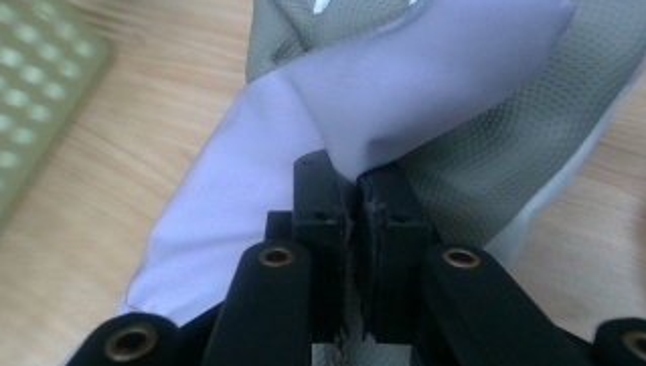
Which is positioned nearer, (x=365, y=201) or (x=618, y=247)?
(x=365, y=201)

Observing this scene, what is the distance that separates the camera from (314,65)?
10.4 centimetres

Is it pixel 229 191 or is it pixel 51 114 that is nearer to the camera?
pixel 229 191

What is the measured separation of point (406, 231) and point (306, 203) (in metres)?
0.019

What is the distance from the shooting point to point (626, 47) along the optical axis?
91 mm

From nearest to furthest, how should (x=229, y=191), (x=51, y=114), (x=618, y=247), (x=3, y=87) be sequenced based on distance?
1. (x=229, y=191)
2. (x=618, y=247)
3. (x=3, y=87)
4. (x=51, y=114)

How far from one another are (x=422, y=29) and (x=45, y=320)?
0.220m

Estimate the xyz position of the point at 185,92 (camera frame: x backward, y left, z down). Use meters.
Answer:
(-0.243, 0.078, -0.052)

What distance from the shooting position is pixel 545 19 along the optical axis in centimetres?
7.6

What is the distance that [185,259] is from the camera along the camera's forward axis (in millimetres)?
116

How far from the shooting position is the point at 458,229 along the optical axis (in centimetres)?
11.3

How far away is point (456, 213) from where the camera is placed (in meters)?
0.110

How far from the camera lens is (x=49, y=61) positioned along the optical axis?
225 millimetres

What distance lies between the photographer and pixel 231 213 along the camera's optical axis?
117 millimetres

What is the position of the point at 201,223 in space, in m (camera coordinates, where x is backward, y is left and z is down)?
(-0.120, 0.034, 0.011)

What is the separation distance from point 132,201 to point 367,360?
16.9 cm

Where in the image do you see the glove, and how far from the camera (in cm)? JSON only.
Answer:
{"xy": [397, 100], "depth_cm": 8.8}

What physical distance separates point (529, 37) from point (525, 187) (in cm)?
3.9
